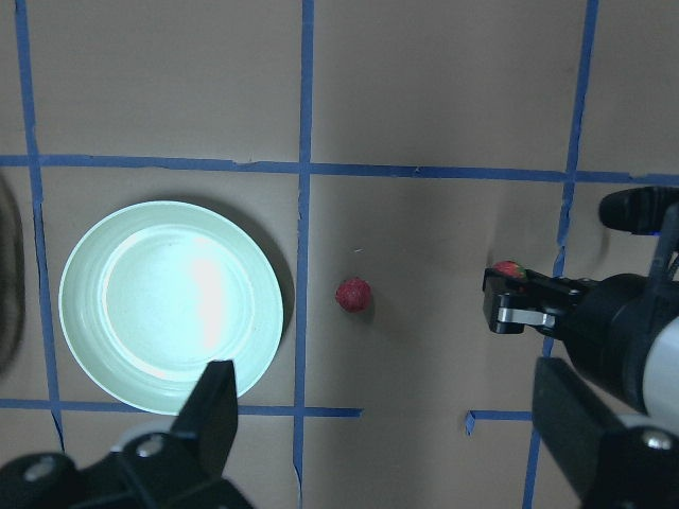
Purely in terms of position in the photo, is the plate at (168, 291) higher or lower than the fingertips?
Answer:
higher
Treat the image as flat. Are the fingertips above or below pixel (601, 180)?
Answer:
below
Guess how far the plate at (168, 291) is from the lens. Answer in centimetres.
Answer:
~45.3 cm
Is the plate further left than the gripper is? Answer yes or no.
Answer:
yes
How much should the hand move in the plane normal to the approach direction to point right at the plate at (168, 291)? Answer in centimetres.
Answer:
left 18.2 cm, down 5.7 cm
